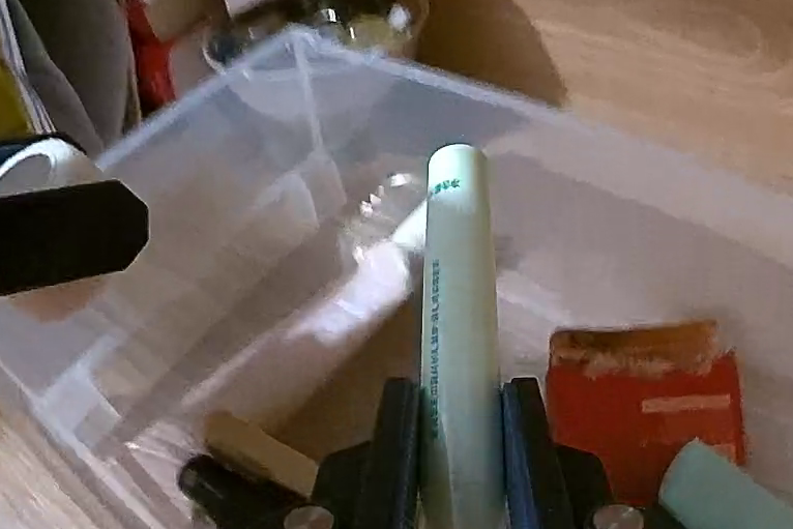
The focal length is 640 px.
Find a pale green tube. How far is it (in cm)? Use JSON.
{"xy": [461, 472], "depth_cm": 10.5}
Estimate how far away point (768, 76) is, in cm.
24.8
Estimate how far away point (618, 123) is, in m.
0.305
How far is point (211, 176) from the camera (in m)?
0.214
